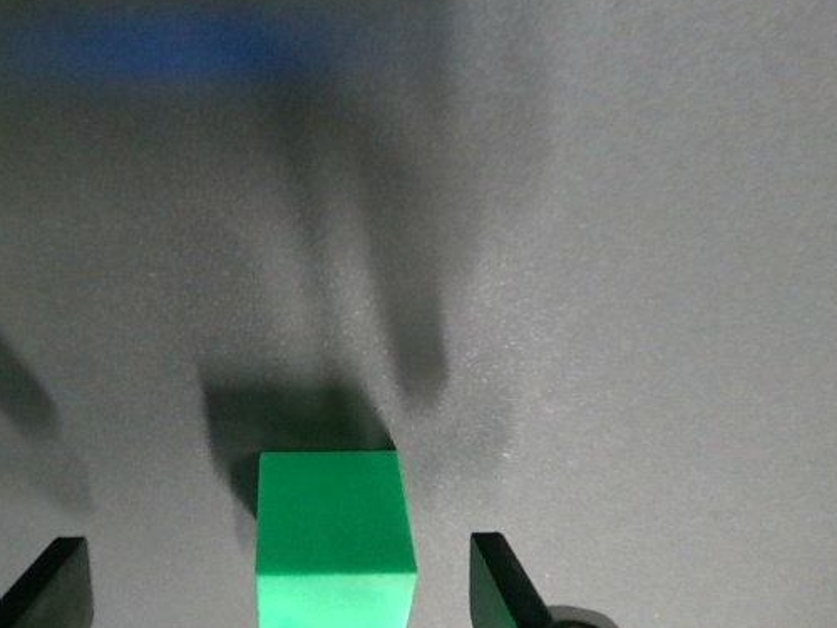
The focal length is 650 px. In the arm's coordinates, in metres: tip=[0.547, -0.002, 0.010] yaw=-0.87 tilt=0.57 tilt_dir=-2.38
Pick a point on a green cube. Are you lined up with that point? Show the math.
Green cube: at (335, 558)
Spot straight below the gripper: (282, 577)
Offset right in the picture ≈ 0.013 m
Offset up in the picture ≈ 0.025 m
Picture right, in the arm's axes = (cos(yaw), sin(yaw)) = (cos(-0.87), sin(-0.87)) = (0.645, -0.764)
Picture up, in the arm's axes = (-sin(yaw), cos(yaw)) = (0.764, 0.645)
Move = offset right × picture right + offset up × picture up = 0.013 × (0.645, -0.764) + 0.025 × (0.764, 0.645) = (0.027, 0.006) m
Goal = tip + move = (0.547, -0.002) + (0.027, 0.006) = (0.574, 0.004) m
Distance to move = √(0.027² + 0.006²) = 0.028 m
Lined up (within 0.02 m)? 0.028 ≥ 0.02, so no
